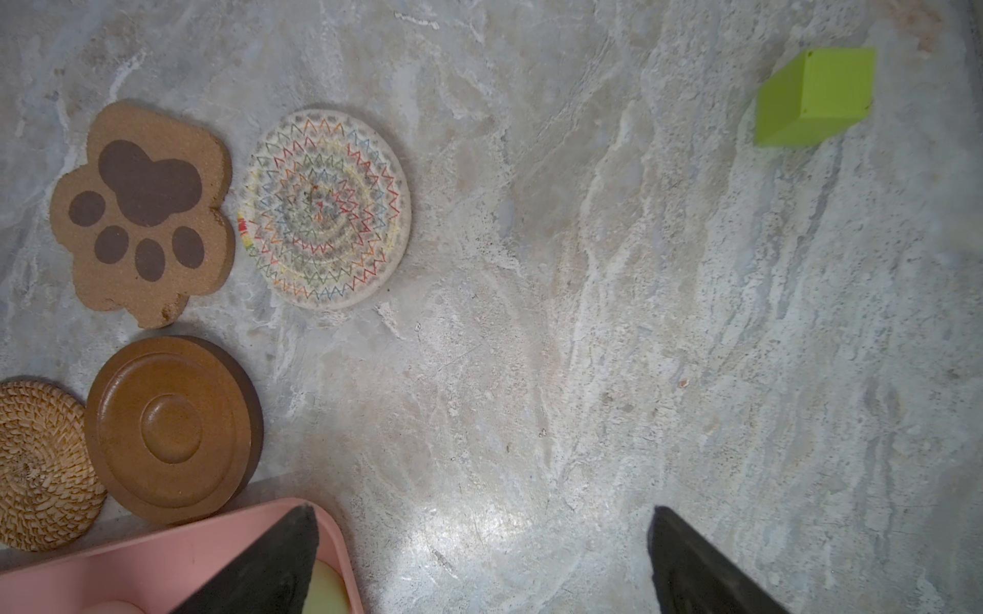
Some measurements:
- On a mirror-reversed display of this view, which side of the green block at pixel (x=815, y=95) would the wooden disc show up on, right or left?
- Right
- Scanning the image from left to right, would you reach the wooden disc after or before the gripper?
- Before
- If the paw coaster at pixel (x=144, y=213) were pushed a little toward the left edge of the frame, would it get farther from the centre?
- Yes
